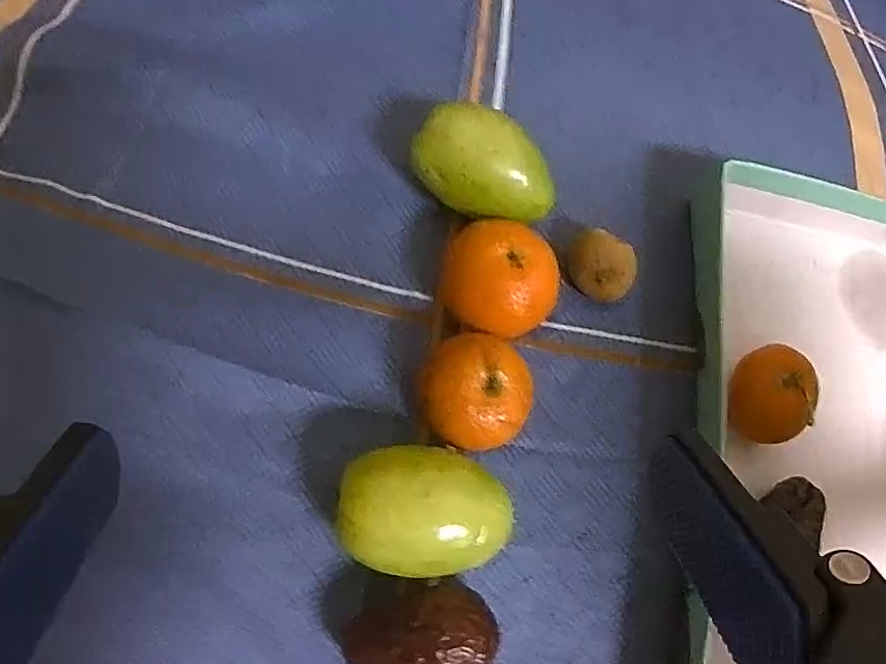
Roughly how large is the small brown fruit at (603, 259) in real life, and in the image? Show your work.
Actual size ≈ 2.3 cm
Opposite edges: (582, 295), (617, 238)
Size in pixels = sqrt((617 - 582)^2 + (295 - 238)^2) = 67 px
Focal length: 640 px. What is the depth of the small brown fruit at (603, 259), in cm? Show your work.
Distance = focal length * actual size / size in pixels = 640 * 2.3 / 67 = 22.0 cm
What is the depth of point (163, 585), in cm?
17.1
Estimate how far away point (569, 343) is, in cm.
21.4
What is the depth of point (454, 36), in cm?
26.5
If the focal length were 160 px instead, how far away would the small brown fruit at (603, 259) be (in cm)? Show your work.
Distance = focal length * actual size / size in pixels = 160 * 2.3 / 67 = 5.5 cm
